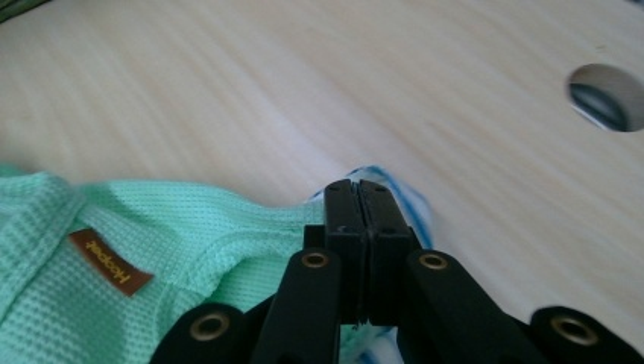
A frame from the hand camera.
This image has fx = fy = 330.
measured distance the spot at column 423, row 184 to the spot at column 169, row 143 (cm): 13.8
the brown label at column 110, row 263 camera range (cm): 12.5
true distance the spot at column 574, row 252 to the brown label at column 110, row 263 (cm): 20.5
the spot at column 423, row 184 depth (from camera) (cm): 17.1
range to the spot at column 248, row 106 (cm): 19.0
